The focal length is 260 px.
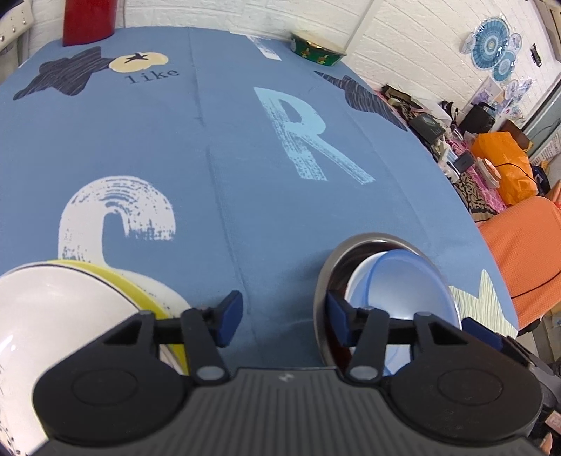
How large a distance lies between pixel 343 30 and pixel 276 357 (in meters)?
0.855

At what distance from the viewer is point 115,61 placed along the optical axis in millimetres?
293

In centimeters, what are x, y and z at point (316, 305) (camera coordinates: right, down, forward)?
(1.5, 4.0, 14.1)

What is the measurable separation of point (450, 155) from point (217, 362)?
890mm

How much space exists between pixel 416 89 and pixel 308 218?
1.024 metres

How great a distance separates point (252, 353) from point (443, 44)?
3.812ft

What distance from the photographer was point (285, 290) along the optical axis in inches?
7.67

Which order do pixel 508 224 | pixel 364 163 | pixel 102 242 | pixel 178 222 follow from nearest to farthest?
1. pixel 102 242
2. pixel 178 222
3. pixel 364 163
4. pixel 508 224

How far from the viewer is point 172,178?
21.2 cm

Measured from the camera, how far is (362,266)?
0.164 m

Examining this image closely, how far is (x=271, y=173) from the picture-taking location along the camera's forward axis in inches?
10.21

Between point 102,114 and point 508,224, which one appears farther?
point 508,224

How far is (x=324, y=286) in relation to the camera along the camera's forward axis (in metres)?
0.148

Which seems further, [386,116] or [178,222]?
[386,116]

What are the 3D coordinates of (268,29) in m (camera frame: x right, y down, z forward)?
(-0.059, -0.565, 0.564)

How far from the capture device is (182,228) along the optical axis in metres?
0.191

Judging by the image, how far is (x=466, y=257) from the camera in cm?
32.3

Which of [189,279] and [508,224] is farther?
[508,224]

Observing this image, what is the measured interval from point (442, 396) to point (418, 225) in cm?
30.0

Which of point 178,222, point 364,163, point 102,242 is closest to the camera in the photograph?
point 102,242

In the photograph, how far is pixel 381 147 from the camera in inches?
15.41

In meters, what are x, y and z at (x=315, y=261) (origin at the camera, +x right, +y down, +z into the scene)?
(0.021, 0.024, 0.219)

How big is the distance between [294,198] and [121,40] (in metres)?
0.525
